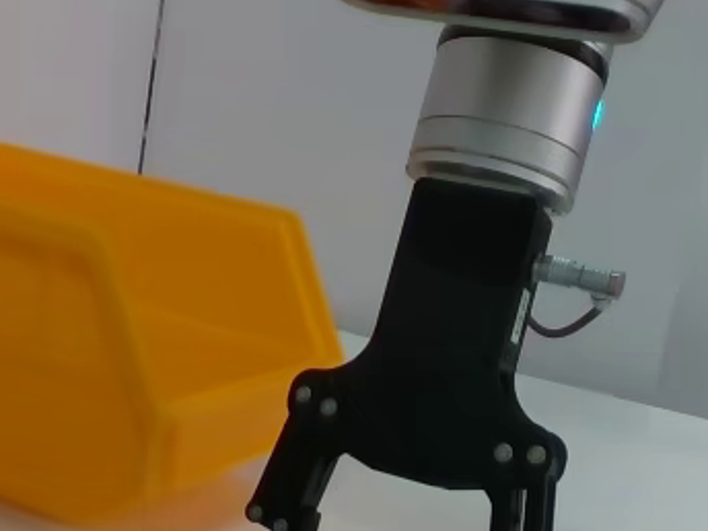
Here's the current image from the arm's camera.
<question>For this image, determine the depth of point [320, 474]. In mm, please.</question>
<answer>367 millimetres</answer>
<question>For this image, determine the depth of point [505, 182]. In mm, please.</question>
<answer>340 millimetres</answer>
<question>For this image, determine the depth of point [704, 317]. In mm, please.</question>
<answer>2603 millimetres</answer>
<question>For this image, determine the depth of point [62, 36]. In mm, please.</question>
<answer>817 millimetres</answer>
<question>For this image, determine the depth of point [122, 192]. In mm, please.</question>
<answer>589 millimetres</answer>
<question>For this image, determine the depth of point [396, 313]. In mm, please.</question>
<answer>354 millimetres</answer>
